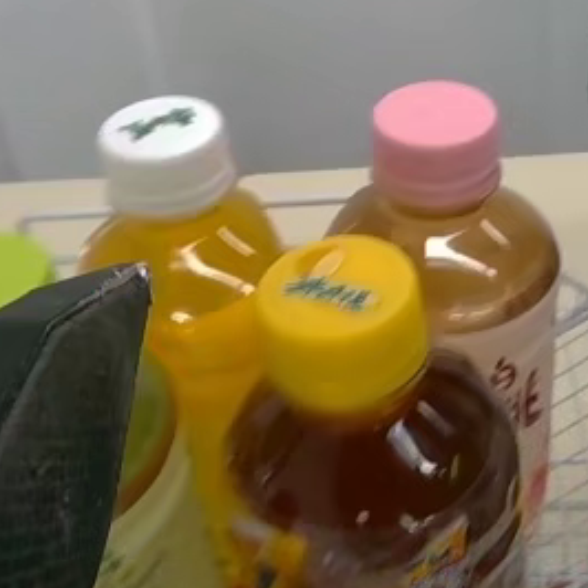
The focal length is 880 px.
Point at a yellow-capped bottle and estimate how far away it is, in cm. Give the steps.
Location: (376, 469)
Edge pixels: (242, 495), (518, 480)
Size in pixels = sqrt((518 - 242)^2 + (495 - 480)^2) = 276 px
Real size ≈ 5.5 cm
Distance = focal length * real size / size in pixels = 880 * 5.5 / 276 = 17.5 cm
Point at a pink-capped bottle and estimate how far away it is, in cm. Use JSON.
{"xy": [485, 250], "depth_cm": 22.3}
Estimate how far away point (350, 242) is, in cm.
16.6
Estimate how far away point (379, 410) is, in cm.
16.1
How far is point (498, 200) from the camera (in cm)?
23.0
